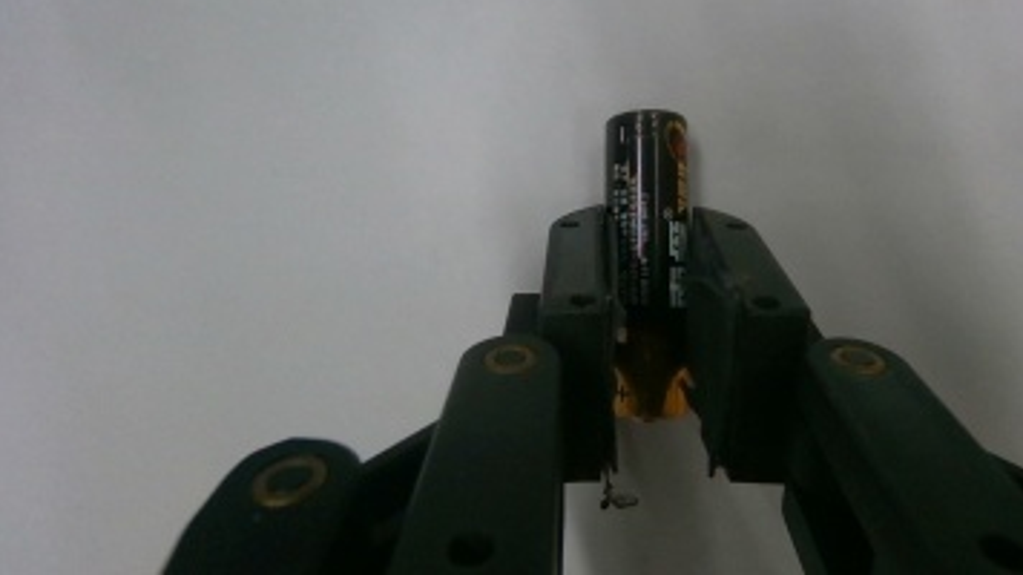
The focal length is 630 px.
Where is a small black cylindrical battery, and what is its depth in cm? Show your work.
Location: (647, 194)
Edge pixels: (647, 110), (647, 418)
Size in pixels = 418 − 110 = 308 px
True size ≈ 4.5 cm
Depth = focal length × true size / size in pixels = 630 × 4.5 / 308 = 9.2 cm
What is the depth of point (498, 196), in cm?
11.5
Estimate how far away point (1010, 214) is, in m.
0.12
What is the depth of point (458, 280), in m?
0.11
